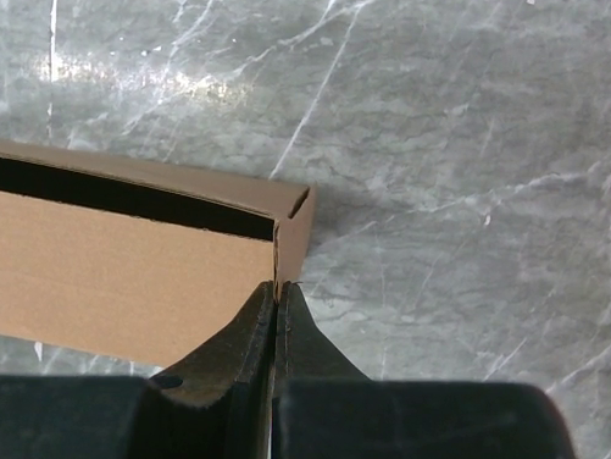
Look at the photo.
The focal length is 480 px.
Camera distance of pixel 295,305?
Answer: 11.9 centimetres.
Now find how far pixel 610,181 is from pixel 601,155.
Answer: 2.0 centimetres.
From the camera, how far is pixel 344,344?
Answer: 38.3 centimetres.
Which one is deeper in the image, pixel 101,269 or pixel 601,155?
Answer: Pixel 601,155.
Depth reading at pixel 455,148?
Answer: 35.1 centimetres.
For this image, determine the depth of pixel 557,22.
Answer: 33.2 centimetres.
Between pixel 295,305 and pixel 455,148, what's the distance?
Answer: 26.9 centimetres.
distance from camera to pixel 610,181?
Answer: 35.1 centimetres.
